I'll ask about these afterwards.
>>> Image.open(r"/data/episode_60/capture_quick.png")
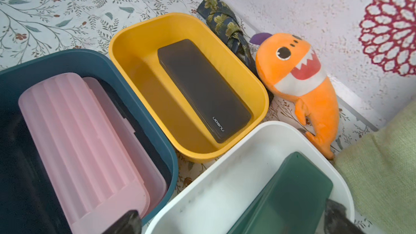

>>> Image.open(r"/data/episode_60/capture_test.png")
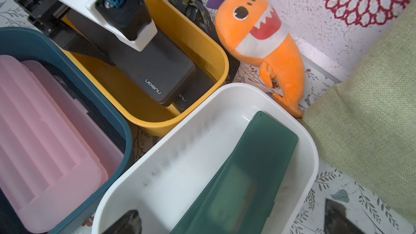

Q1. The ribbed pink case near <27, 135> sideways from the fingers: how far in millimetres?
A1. Left: 223 millimeters.

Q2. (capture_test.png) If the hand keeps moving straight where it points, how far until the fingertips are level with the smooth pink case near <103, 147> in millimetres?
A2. ~127 millimeters.

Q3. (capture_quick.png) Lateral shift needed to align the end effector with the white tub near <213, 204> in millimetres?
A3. Left: 28 millimeters.

